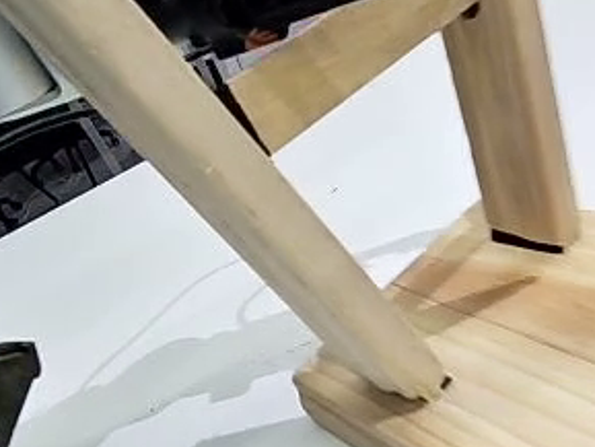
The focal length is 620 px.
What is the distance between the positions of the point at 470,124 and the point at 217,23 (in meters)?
0.11

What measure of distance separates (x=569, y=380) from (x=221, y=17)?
0.16m

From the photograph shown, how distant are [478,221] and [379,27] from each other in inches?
4.62

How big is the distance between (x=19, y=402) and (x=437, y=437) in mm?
145

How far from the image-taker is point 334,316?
7.70 inches

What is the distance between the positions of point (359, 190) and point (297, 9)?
0.24 m

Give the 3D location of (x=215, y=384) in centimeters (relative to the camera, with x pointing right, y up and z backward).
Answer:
(-4.3, -8.3, -31.9)

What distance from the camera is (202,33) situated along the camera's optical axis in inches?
8.54

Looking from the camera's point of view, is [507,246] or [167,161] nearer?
[167,161]

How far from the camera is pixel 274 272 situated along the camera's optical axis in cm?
19.0

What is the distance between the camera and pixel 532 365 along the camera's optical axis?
210 millimetres

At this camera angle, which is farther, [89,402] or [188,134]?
[89,402]

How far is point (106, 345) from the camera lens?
407mm

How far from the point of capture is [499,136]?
25.8cm

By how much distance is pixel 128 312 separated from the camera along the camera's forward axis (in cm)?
43.3

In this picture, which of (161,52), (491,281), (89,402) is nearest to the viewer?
(161,52)

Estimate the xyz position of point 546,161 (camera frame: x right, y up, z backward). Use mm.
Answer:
(100, 24, -250)

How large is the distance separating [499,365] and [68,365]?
29.2cm

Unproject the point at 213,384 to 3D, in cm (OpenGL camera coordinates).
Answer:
(-4.4, -8.4, -32.0)

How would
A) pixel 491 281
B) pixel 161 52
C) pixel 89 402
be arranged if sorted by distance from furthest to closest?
pixel 89 402 > pixel 491 281 > pixel 161 52

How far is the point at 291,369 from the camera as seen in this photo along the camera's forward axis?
11.85 inches

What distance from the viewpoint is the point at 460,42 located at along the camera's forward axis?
25.1 cm

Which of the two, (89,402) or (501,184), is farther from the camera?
(89,402)
